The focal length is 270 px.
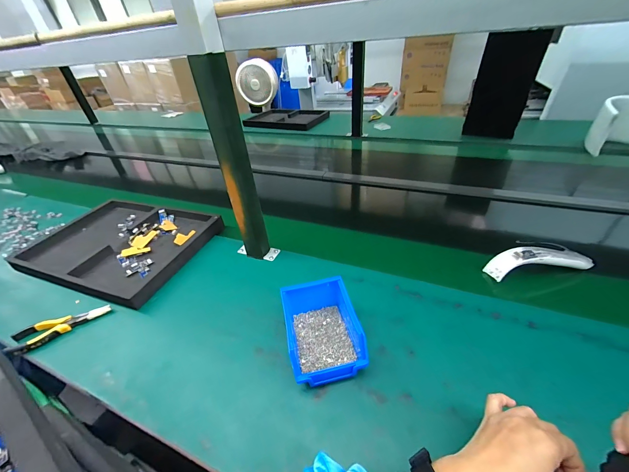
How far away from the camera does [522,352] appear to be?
0.440 m

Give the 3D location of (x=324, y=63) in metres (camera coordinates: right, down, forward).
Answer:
(0.054, -0.987, 1.528)

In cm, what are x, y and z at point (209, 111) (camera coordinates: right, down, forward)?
(-17.2, -20.3, 43.5)

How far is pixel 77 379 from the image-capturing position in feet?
1.393

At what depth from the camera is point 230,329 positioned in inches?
19.43

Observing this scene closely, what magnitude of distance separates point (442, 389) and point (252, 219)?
447mm

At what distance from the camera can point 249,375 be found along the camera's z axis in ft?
1.368

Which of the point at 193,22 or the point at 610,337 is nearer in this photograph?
the point at 193,22

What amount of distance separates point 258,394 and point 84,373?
0.294 metres

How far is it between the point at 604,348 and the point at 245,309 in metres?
0.608

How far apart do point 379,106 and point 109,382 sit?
1.737m

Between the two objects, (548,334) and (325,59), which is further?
(325,59)

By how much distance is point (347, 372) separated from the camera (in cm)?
38.3

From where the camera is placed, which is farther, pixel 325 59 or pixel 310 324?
pixel 325 59

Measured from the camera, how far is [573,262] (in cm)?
53.2

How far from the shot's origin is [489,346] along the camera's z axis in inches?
17.41

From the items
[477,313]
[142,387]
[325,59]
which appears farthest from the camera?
[325,59]

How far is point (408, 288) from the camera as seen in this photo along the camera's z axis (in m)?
0.516

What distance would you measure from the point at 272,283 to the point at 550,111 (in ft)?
4.353

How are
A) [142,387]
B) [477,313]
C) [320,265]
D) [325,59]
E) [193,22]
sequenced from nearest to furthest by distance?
[193,22] < [142,387] < [477,313] < [320,265] < [325,59]

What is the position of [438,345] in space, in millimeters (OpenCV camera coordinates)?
(202, 179, 436)

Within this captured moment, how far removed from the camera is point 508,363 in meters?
0.429

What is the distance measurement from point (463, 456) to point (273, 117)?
1567 millimetres
